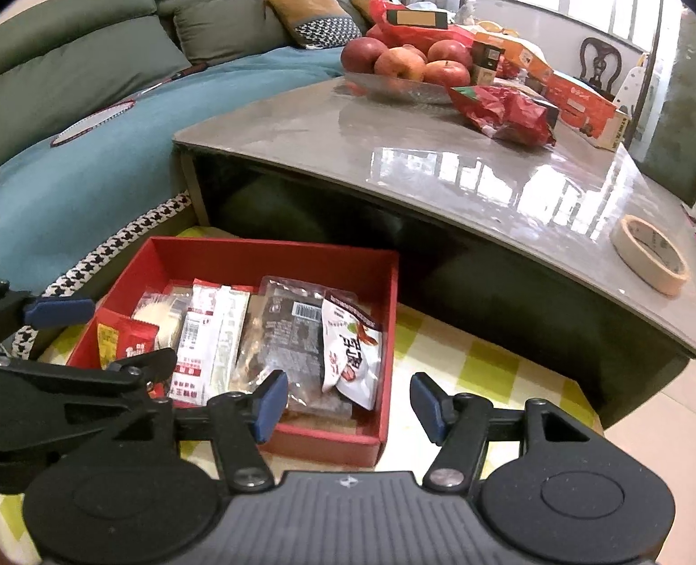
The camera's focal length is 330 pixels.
Give the depth of the surface at column 548, row 396 relative to the camera. Answer in millimeters. 271 mm
Guess how far the surface at column 561, row 111 is from the lens. Answer in millimeters. 541 mm
Tell me if the surface at column 419, row 355 is farther away than the surface at column 522, row 137. no
Who's farther from the camera here, the surface at column 509, row 341 or the surface at column 586, row 452? the surface at column 509, row 341
how far between the surface at column 548, row 396 and the surface at column 561, row 111
Answer in millimeters. 614 mm
